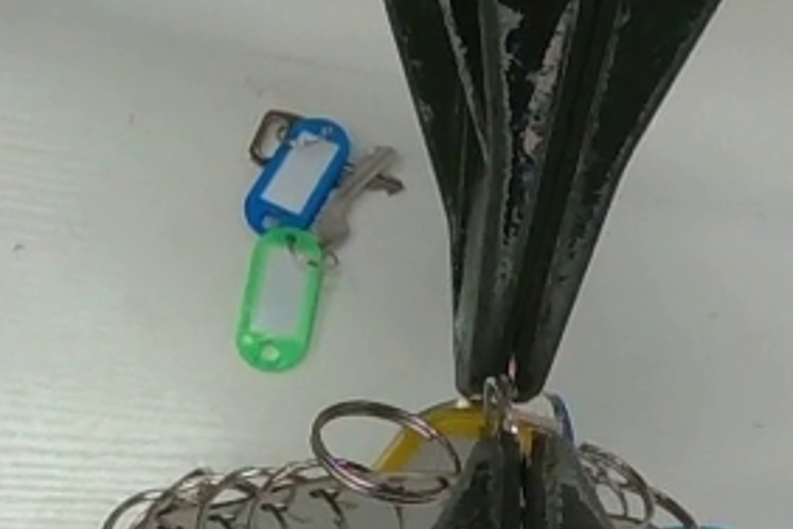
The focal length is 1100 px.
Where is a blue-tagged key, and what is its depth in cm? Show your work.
Pixel: (302, 173)
Opposite edges: (271, 161), (328, 197)
Span in the image = sqrt((328 - 271)**2 + (197 - 161)**2) = 67 px
Actual span ~ 2.3 cm
Distance = focal length * actual span / span in the image = 1100 * 2.3 / 67 = 37.8 cm
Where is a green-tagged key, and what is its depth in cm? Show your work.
Pixel: (282, 285)
Opposite edges: (246, 292), (315, 306)
Span in the image = sqrt((315 - 246)**2 + (306 - 292)**2) = 70 px
Actual span ~ 2.2 cm
Distance = focal length * actual span / span in the image = 1100 * 2.2 / 70 = 34.6 cm
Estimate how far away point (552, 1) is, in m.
0.13
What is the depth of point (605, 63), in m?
0.14
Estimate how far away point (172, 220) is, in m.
0.35
